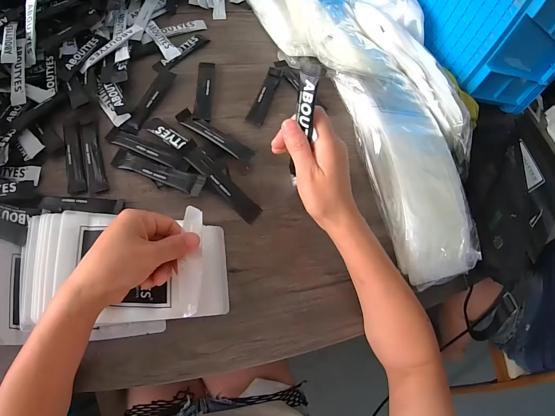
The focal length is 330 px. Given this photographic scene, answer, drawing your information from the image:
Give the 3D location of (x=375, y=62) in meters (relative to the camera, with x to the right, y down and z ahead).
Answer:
(0.143, -0.203, 0.421)

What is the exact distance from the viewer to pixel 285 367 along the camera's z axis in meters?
0.54

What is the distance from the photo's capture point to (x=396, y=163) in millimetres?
367

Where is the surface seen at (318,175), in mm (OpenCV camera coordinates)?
(37, -29, 297)

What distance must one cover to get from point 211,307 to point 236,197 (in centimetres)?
13.0

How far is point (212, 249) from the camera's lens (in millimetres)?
347

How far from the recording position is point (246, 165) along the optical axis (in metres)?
0.41

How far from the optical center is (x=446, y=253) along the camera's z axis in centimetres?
35.4

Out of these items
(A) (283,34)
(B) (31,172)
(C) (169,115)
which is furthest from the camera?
(A) (283,34)

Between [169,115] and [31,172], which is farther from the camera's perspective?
[169,115]

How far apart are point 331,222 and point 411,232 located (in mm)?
103

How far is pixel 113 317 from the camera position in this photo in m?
0.29

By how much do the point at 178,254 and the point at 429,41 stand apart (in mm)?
664

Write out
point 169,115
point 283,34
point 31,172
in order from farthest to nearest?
point 283,34 > point 169,115 > point 31,172

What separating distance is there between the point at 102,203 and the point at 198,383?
0.33 metres

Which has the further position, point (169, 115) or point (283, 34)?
point (283, 34)

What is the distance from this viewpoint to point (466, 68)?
0.53 metres

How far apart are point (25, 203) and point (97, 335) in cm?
18.0

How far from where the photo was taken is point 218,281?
1.099ft

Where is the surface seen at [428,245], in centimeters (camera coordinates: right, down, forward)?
(17.2, 4.2, 34.6)

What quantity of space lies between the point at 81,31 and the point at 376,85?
47.7 cm

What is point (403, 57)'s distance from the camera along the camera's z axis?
46.5 cm
